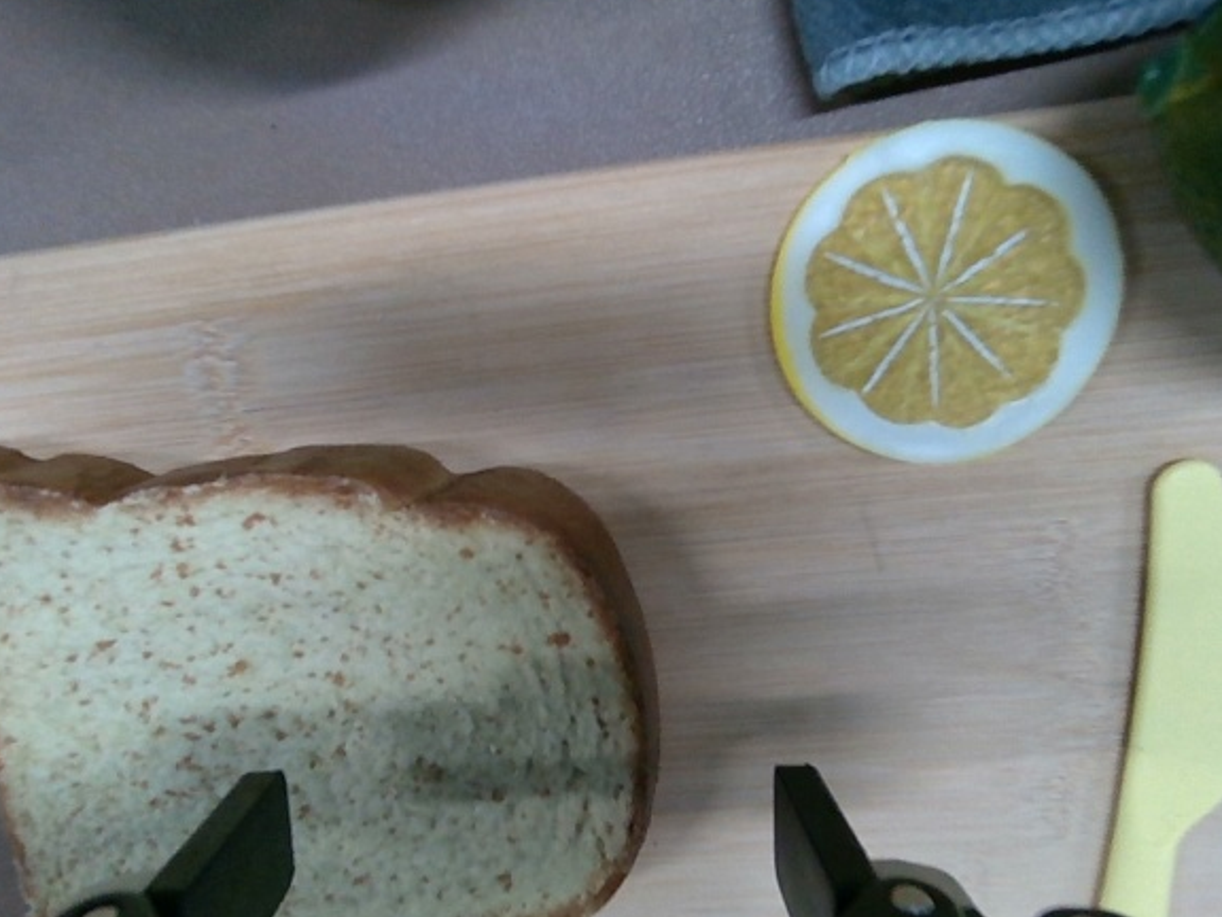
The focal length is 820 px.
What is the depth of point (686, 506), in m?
0.161
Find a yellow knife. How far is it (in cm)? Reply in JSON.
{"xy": [1189, 737], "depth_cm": 16.3}
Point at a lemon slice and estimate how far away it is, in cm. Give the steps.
Position in the image: (949, 274)
Opposite edges: (773, 290), (1121, 290)
Size in the image = 1121 - 773 = 348 px
Physical size ≈ 5.8 cm
Distance = focal length · physical size / size in the image = 820 · 5.8 / 348 = 13.7 cm
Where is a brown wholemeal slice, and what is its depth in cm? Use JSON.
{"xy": [387, 627], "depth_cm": 15.7}
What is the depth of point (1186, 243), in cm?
13.7
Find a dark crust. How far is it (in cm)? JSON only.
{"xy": [402, 476], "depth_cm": 15.4}
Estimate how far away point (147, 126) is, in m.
0.155
